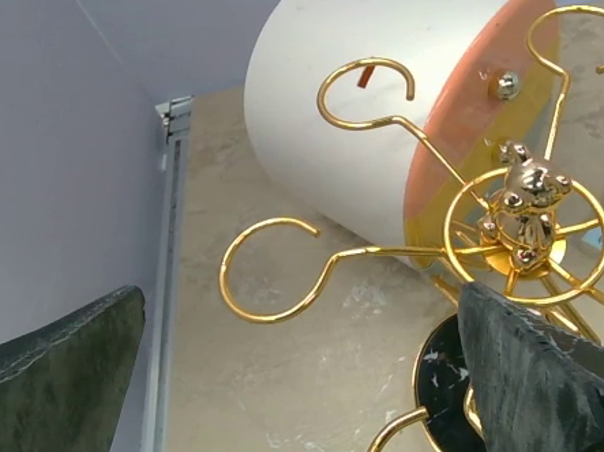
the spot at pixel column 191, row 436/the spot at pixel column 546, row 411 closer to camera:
spot at pixel column 546, row 411
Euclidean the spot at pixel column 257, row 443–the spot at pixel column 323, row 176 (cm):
26
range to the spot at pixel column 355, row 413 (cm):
48
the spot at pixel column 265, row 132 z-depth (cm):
43
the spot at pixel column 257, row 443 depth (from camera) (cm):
50
